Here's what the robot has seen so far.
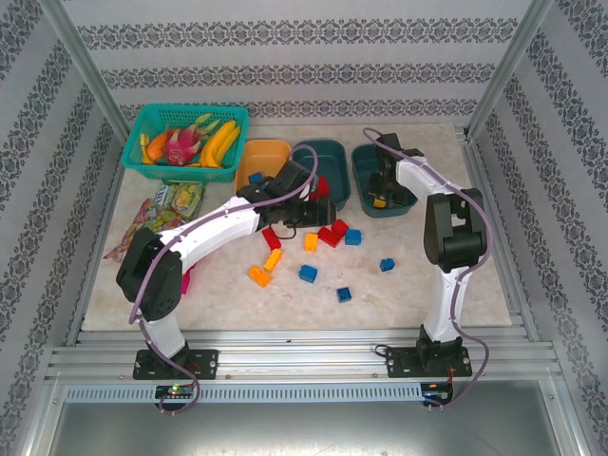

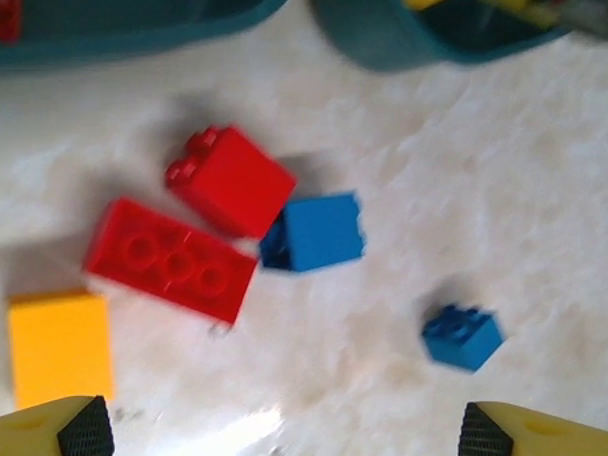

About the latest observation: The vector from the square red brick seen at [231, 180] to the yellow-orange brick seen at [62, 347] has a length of 9 centimetres.
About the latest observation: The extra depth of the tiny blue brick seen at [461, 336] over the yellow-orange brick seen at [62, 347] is 11 centimetres.
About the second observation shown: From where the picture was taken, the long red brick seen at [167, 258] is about 20 centimetres away.
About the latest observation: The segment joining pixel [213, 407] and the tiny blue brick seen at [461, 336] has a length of 14 centimetres.
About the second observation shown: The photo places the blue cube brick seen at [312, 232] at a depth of 23 centimetres.
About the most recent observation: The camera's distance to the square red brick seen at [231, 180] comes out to 21 centimetres.
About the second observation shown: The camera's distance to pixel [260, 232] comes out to 22 centimetres.
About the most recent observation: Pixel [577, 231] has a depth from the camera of 40 centimetres.
